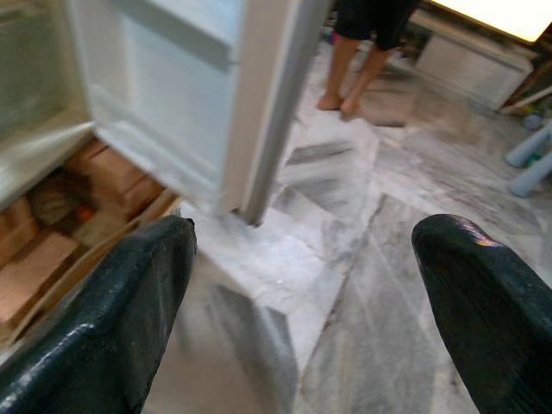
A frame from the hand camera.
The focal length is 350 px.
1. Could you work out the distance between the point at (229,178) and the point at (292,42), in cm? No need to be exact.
25
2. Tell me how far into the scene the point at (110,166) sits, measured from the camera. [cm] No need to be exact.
80
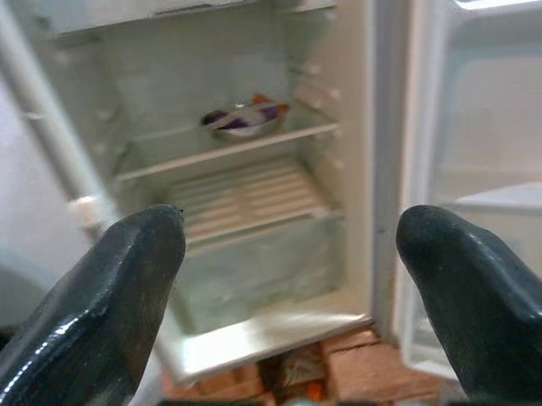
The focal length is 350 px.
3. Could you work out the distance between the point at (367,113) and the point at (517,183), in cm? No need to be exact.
21
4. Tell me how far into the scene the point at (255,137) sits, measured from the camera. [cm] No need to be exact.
58
